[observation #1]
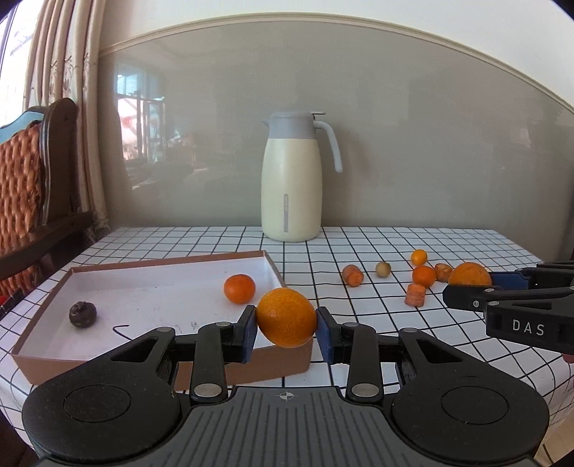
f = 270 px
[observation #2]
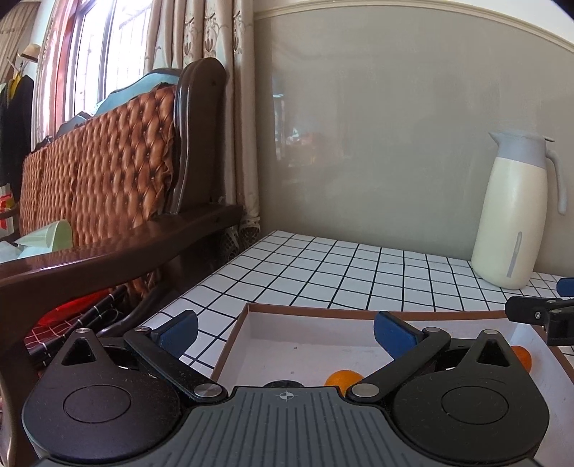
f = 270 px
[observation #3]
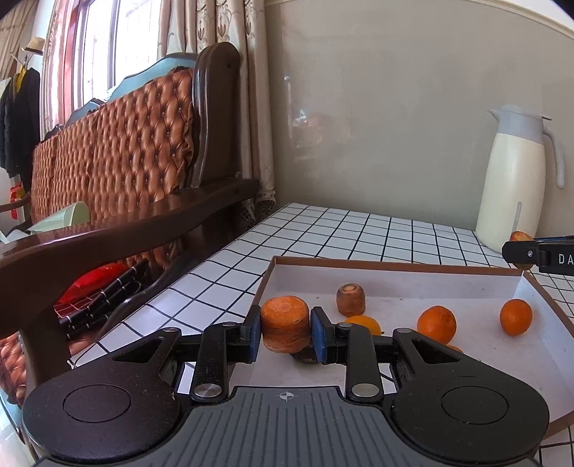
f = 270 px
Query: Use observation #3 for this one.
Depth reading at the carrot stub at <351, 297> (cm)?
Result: Somewhere near 25.7 centimeters.
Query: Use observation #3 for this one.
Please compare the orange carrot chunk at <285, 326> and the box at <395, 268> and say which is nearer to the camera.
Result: The orange carrot chunk is nearer the lens.
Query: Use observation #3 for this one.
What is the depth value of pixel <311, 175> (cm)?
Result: Approximately 63.1 centimeters.
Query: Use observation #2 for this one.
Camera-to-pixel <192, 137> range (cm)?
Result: 47.3 centimeters.
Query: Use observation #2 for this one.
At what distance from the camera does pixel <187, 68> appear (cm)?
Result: Somewhere near 43.6 centimeters.
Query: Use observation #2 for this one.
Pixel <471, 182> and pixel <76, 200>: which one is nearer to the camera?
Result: That would be pixel <471, 182>.
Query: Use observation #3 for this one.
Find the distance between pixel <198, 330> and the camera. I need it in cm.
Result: Roughly 25.3 centimeters.
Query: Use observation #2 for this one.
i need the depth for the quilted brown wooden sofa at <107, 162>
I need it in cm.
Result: 54.1 centimeters or so.
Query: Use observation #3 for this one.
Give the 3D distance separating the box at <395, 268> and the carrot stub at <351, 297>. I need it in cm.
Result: roughly 6.4 centimeters
